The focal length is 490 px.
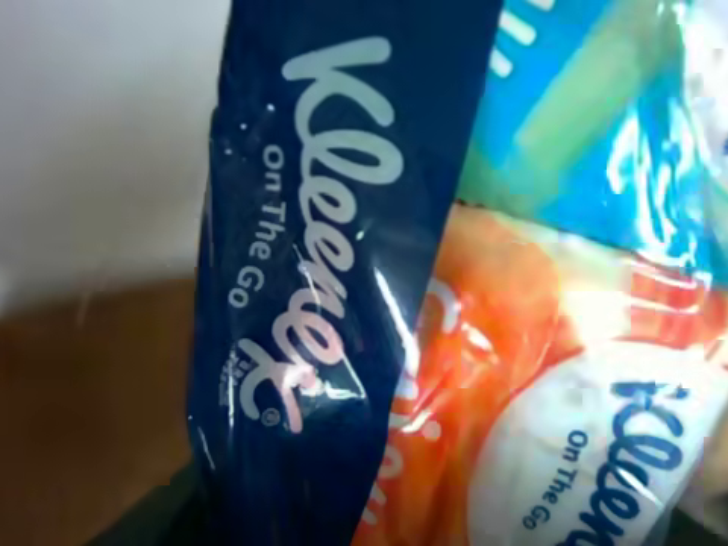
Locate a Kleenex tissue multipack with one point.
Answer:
[382, 304]

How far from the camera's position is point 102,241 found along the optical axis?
1.821 ft

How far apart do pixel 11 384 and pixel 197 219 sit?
0.290m

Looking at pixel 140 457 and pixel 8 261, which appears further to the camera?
pixel 8 261

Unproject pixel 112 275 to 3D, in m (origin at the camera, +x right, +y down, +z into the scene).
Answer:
(-0.295, 0.003, 0.614)

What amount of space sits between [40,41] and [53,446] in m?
0.394

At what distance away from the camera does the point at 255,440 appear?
0.227 feet

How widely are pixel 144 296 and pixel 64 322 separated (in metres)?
0.101

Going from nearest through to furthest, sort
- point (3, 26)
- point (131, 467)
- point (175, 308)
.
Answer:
point (3, 26) < point (131, 467) < point (175, 308)

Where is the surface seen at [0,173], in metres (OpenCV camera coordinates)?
(-0.313, -0.086, 0.458)

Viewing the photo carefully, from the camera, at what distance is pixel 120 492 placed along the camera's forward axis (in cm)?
49.3

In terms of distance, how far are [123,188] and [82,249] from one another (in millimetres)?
127

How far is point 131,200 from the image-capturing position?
0.499 m

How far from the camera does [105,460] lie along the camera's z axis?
20.18 inches

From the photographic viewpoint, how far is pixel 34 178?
1.519 ft

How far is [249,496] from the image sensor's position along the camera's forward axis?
69 millimetres

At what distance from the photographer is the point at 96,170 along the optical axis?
0.458m

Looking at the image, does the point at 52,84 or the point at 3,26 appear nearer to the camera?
the point at 3,26
